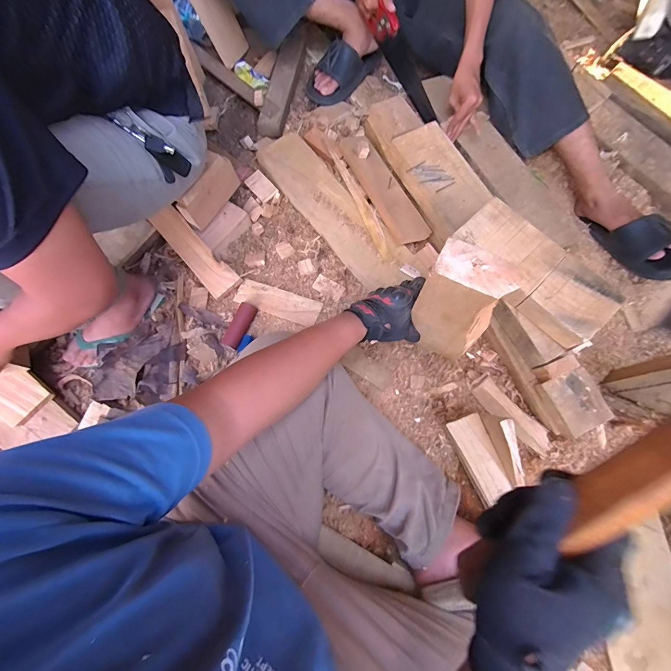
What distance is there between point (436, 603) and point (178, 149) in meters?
0.830

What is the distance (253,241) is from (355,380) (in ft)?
1.388

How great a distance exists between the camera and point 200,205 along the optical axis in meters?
0.714

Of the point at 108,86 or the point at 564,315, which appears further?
the point at 564,315

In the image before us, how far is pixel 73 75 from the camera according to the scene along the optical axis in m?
0.391

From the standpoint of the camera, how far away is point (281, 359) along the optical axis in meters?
0.427

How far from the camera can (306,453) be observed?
1.626ft

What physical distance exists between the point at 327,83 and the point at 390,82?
21.4 cm

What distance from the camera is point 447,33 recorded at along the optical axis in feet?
2.520

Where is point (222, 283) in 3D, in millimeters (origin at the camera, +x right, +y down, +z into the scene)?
(-245, -114, 705)

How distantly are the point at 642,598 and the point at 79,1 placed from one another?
1317mm

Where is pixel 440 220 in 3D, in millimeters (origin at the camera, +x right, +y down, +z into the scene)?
(221, -241, 680)

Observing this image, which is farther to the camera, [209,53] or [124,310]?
[209,53]

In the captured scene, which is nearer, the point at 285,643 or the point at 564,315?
the point at 285,643

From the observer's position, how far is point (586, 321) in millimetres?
545

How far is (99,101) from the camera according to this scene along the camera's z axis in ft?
1.402

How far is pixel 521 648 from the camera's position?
0.219 metres

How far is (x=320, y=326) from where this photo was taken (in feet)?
1.566

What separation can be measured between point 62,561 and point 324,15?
110.8 centimetres

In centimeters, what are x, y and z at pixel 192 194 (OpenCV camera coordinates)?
(-30.1, -29.8, 68.3)

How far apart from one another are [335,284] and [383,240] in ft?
0.466

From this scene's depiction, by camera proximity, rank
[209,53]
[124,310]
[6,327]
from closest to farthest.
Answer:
[6,327] → [124,310] → [209,53]

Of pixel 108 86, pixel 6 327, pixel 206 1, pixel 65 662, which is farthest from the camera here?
pixel 206 1
